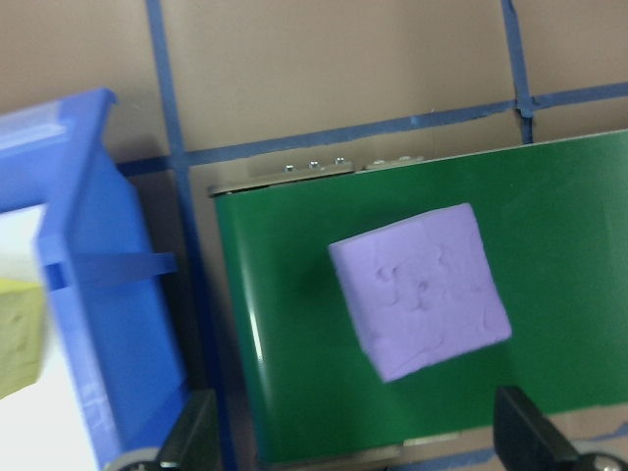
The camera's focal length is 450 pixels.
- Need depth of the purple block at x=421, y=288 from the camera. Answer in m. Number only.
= 0.206
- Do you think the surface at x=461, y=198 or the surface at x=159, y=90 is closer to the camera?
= surface at x=461, y=198
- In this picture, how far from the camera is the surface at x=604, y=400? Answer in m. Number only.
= 0.245
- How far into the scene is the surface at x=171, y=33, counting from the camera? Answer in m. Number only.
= 0.318
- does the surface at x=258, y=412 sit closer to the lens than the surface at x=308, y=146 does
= Yes
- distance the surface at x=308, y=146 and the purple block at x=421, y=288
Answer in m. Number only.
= 0.151
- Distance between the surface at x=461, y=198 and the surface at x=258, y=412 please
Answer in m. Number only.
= 0.160
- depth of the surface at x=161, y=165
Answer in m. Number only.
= 0.316
